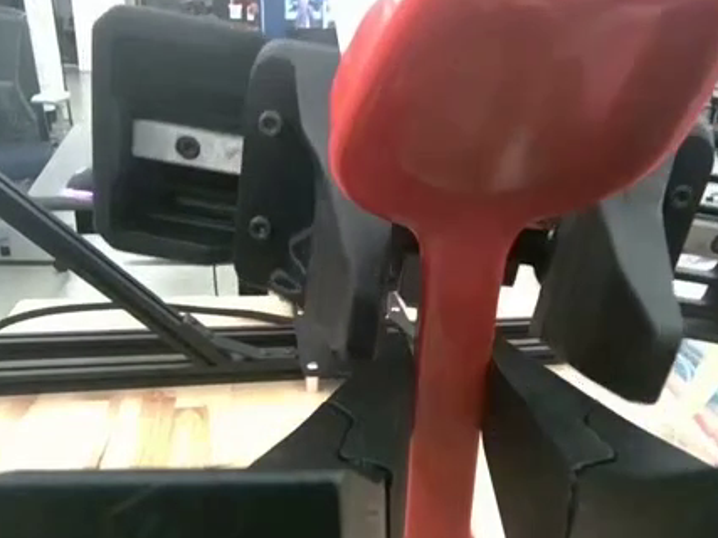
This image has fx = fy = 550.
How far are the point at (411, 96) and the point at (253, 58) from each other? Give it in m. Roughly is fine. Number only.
0.09
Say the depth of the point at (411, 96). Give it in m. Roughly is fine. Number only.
0.08
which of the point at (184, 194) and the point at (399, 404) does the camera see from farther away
point at (184, 194)
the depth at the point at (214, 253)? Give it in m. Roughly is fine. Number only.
0.17
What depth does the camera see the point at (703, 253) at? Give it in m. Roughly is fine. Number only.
0.15
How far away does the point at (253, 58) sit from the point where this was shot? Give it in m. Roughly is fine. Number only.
0.15
